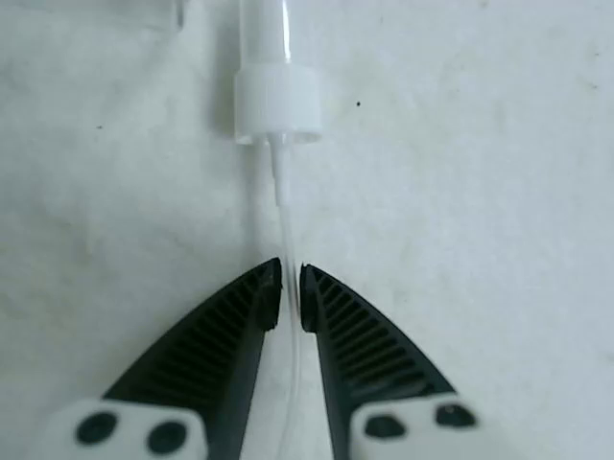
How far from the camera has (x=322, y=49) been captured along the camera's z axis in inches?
5.39

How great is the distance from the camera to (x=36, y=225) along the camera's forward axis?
12.0 cm

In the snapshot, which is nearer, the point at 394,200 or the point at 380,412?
the point at 380,412

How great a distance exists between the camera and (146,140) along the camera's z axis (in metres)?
0.125

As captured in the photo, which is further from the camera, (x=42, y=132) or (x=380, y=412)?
(x=42, y=132)

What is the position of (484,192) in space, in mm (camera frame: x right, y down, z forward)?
(60, -14, 155)

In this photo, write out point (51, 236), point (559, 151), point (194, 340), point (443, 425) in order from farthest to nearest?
point (559, 151) > point (51, 236) > point (194, 340) > point (443, 425)

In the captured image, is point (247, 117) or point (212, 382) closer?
point (212, 382)

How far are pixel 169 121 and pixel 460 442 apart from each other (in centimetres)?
10.9

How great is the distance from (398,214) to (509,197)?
44mm

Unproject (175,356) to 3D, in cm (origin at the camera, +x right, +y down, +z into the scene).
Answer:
(-3.0, 2.7, 9.4)

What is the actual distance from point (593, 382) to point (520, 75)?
0.408ft

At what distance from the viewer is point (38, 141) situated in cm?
11.8

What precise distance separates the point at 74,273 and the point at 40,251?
1.1 centimetres

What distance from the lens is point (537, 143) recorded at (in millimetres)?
160

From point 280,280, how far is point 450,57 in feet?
0.314

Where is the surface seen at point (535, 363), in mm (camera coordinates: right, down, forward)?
(84, 51, 166)

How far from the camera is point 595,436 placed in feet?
0.580

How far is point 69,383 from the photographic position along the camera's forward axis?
12.4cm

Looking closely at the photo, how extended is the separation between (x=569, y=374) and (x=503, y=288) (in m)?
0.048

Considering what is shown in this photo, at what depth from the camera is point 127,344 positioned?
12.8cm

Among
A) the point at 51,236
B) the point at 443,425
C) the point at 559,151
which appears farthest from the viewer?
the point at 559,151

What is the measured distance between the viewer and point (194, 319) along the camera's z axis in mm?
103
